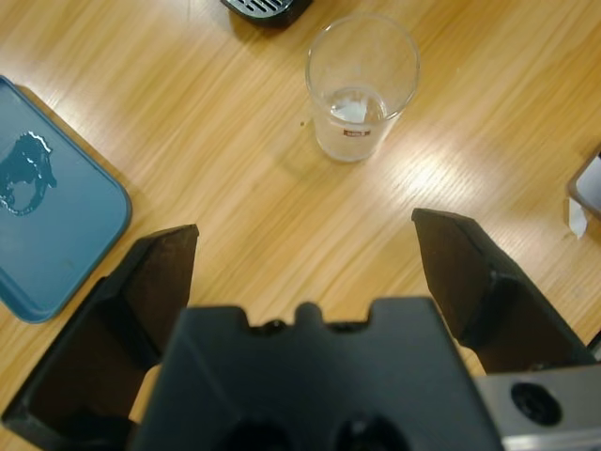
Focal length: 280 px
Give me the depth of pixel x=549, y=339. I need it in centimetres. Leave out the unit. 6.1
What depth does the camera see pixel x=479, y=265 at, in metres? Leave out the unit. 0.078
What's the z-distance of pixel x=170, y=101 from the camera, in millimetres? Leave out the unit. 270
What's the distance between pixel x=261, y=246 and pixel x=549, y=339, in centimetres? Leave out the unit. 22.7
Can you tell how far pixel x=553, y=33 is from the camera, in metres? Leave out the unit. 0.244
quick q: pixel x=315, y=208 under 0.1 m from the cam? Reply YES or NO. NO
